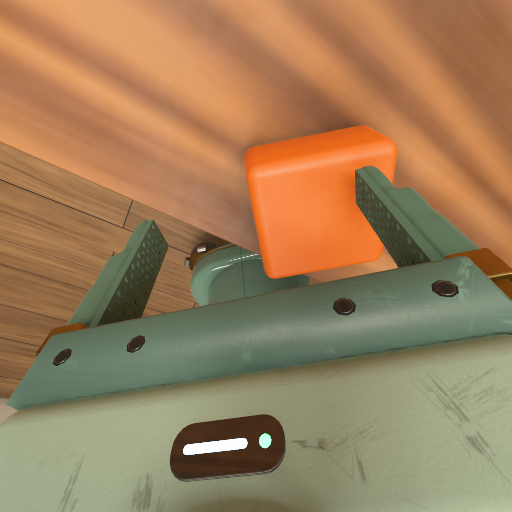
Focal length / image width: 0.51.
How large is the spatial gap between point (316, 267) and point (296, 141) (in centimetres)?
8.8

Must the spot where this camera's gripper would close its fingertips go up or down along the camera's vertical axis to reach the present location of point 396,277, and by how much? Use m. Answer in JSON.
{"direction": "down", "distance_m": 0.030}

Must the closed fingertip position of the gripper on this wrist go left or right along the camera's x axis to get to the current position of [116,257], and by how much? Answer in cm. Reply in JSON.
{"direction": "left", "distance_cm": 6.4}

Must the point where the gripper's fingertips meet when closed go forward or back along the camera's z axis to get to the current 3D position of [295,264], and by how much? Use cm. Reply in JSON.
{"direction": "forward", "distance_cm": 4.5}

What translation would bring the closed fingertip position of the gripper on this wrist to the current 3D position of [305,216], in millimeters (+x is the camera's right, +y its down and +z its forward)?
(33, 0, 22)

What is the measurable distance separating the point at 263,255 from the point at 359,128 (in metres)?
0.105

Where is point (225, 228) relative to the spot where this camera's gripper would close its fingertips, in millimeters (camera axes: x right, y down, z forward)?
(-25, 2, 80)

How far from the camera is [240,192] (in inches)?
8.36

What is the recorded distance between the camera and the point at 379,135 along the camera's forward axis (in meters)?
0.159

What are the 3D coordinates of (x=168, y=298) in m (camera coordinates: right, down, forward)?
(-0.446, 0.217, 1.376)

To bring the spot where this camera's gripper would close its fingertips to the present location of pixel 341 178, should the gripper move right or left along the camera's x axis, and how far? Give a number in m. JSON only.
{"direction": "right", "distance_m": 0.052}

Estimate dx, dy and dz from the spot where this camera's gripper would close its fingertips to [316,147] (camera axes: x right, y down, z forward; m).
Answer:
(0.038, -0.040, 0.011)

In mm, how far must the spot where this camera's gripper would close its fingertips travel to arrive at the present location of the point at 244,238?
89

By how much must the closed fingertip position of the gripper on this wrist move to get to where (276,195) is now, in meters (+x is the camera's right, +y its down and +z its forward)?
(0.014, -0.011, 0.011)

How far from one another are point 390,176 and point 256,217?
84mm

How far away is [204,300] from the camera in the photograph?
1.040 metres

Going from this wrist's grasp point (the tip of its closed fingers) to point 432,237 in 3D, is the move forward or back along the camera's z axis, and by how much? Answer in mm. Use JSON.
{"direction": "back", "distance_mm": 65}

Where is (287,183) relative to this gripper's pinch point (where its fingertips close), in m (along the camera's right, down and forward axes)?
(0.020, -0.017, 0.007)

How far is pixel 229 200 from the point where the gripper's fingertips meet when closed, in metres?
0.071

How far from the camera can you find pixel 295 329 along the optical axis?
5.8cm
